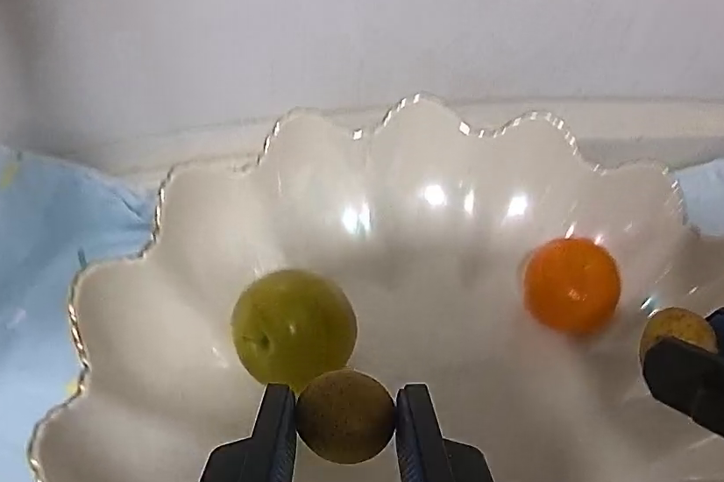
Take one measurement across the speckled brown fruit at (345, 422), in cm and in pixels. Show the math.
True size ≈ 2.1 cm
Edge pixels: (345, 369), (345, 464)
Apparent size = 464 - 369 = 95 px
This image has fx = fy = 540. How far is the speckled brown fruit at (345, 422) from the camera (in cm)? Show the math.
Depth = focal length · true size / apparent size = 540 · 2.1 / 95 = 11.9 cm
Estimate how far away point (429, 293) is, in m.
0.251
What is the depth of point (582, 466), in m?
0.193
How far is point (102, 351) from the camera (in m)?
0.170
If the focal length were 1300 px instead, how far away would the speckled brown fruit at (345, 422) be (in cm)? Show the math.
Depth = focal length · true size / apparent size = 1300 · 2.1 / 95 = 28.7 cm
